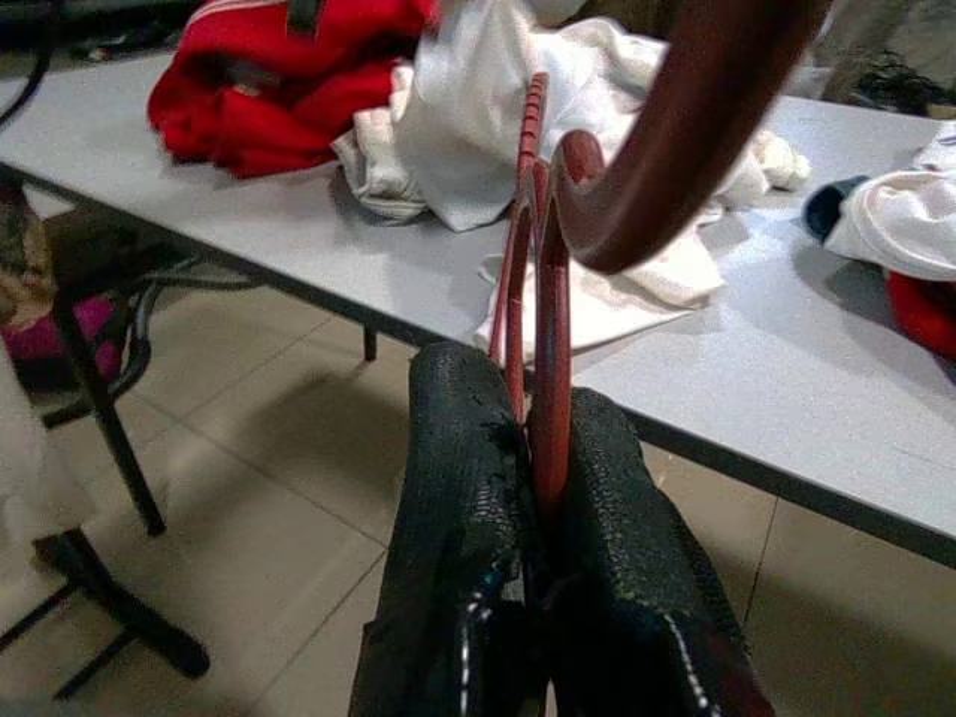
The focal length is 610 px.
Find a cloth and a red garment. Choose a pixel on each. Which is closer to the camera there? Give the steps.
Cloth: pixel (898, 223), depth ≈ 31.4 cm
Red garment: pixel (277, 123), depth ≈ 47.6 cm
Depths: 31.4 < 47.6
Closer to the camera: cloth
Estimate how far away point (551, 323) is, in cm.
7.3
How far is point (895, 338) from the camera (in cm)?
33.4
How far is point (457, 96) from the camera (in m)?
0.386
